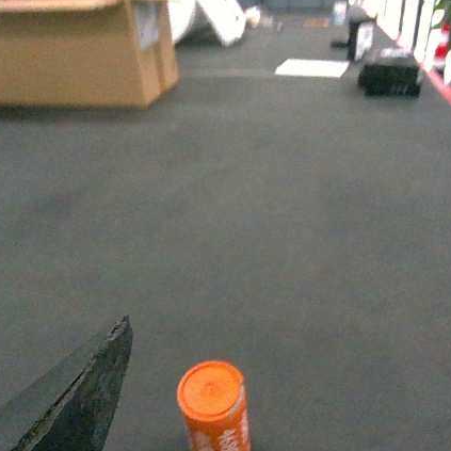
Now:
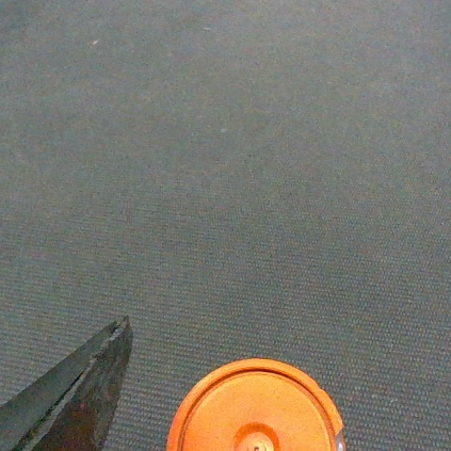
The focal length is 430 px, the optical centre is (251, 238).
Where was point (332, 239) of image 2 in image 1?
[257, 334]
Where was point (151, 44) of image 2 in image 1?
[153, 223]
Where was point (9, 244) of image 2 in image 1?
[72, 342]
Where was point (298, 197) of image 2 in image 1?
[239, 313]
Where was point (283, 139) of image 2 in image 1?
[232, 280]
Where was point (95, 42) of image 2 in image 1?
[116, 222]
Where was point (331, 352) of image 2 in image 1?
[253, 390]
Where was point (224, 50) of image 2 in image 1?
[198, 227]
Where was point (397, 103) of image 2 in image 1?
[299, 259]
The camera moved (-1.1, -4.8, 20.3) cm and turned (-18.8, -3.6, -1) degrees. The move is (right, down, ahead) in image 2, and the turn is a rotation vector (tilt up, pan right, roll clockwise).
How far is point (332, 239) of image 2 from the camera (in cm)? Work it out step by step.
Match in image 1: (257, 334)
Lens distortion: small
Without the rotation = (257, 334) rotated by (18.8, 3.6, 1) degrees = (284, 192)
Parallax in x = 284 - 332 = -48 px
Pixels from centre = 284 - 251 = 33 px
Depth = (focal length * move right - pixels from centre * move ahead) / parallax = (430 * (-1.1) - 33 * 20.3) / (-48) = (-473 - 669.9) / (-48) = -1142.9 / (-48) = 23.8 cm
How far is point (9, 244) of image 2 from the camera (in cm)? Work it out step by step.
Match in image 1: (72, 342)
Lens distortion: small
Without the rotation = (72, 342) rotated by (18.8, 3.6, 1) degrees = (106, 195)
Parallax in x = 106 - 9 = 97 px
Pixels from centre = 106 - 251 = -145 px
Depth = (focal length * move right - pixels from centre * move ahead) / parallax = (430 * (-1.1) - (-145) * 20.3) / 97 = (-473 - (-2943.5)) / 97 = 2470.5 / 97 = 25.5 cm
